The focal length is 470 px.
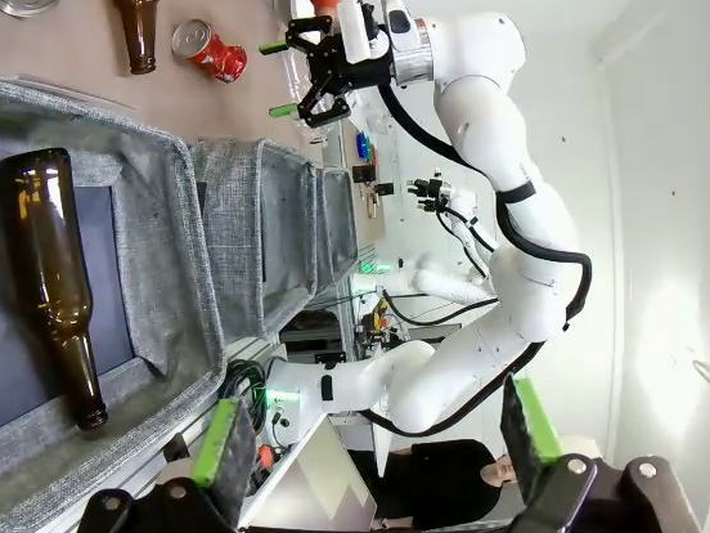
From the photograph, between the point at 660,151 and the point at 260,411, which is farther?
the point at 660,151

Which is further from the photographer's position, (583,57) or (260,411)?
(583,57)

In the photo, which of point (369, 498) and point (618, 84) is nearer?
point (369, 498)

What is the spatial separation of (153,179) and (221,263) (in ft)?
0.382

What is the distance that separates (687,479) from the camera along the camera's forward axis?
2.235 meters

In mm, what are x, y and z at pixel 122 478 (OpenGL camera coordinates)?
(-317, -286, -529)

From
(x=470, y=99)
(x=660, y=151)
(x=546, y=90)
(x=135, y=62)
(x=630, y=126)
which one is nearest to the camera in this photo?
(x=135, y=62)

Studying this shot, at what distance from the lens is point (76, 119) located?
0.930ft

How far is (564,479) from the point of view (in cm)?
8.1

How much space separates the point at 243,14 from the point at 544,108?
3521 mm

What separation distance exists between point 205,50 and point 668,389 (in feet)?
11.083

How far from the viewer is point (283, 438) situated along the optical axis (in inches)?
40.41

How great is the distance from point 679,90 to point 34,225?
9.868ft

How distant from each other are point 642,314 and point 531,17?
2.429 m

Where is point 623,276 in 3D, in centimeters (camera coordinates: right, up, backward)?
(227.3, -7.1, -347.5)

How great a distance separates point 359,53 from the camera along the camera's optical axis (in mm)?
487

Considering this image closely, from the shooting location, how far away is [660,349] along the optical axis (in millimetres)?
2774

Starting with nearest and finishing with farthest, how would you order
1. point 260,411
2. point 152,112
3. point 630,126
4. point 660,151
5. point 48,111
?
point 48,111 → point 152,112 → point 260,411 → point 660,151 → point 630,126

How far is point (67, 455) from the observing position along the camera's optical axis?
0.252 m

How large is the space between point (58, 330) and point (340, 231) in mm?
889

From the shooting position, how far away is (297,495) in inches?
38.38

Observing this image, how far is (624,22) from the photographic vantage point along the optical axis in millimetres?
2612

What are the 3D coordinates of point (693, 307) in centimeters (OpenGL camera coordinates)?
(205.9, -23.5, -227.6)
